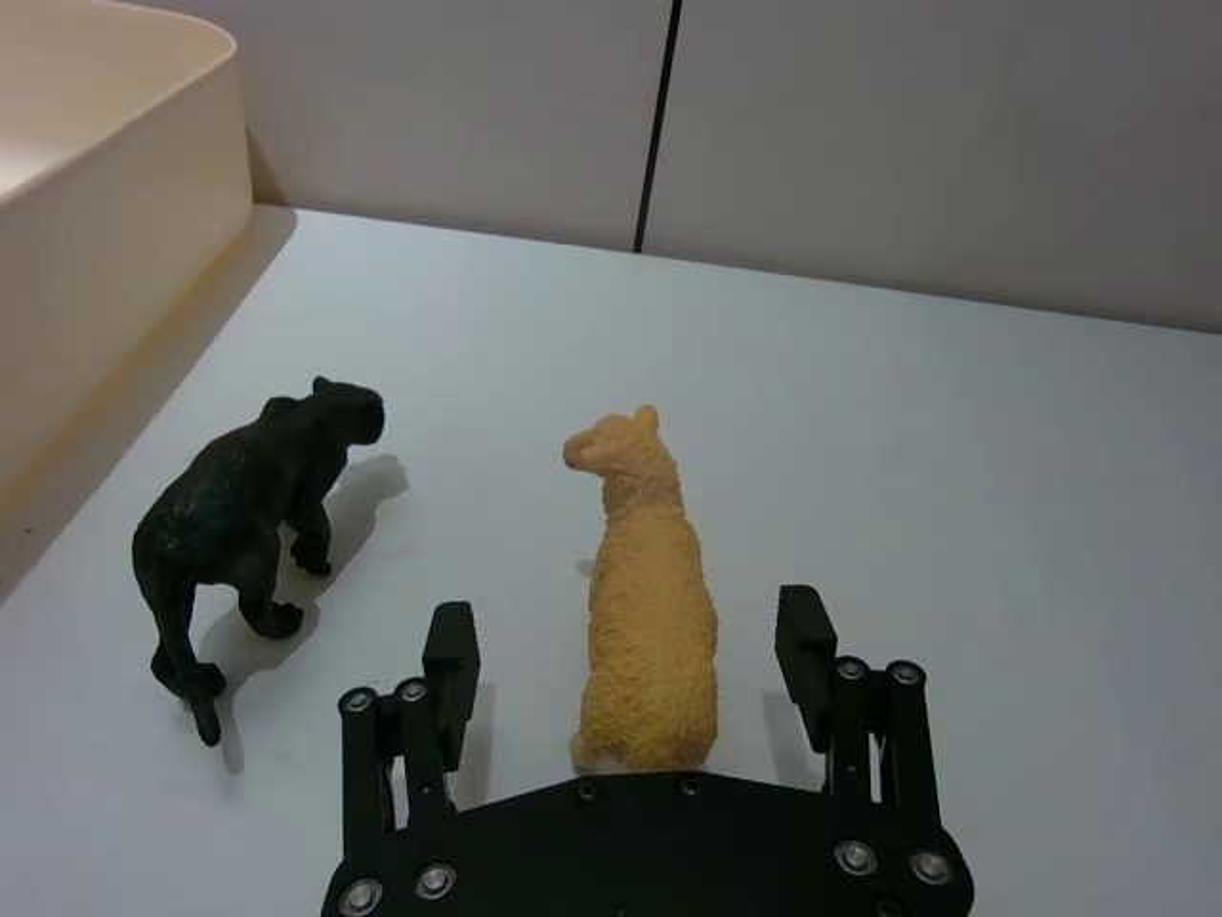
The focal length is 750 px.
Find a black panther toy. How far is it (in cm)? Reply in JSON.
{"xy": [251, 518], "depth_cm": 17.3}
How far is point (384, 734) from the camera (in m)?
0.15
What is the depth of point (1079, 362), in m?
0.39
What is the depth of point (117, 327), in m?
0.26
